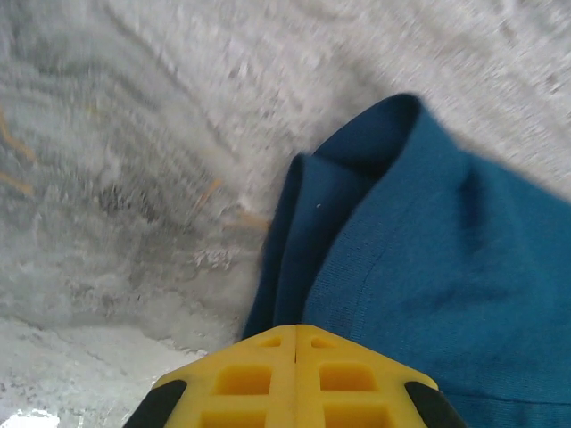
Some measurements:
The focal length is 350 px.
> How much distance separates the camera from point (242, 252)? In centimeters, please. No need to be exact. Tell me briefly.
12 centimeters or so.
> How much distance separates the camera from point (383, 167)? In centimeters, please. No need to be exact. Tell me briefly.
12 centimeters or so.
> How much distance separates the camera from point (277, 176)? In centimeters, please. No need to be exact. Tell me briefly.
12 centimeters or so.
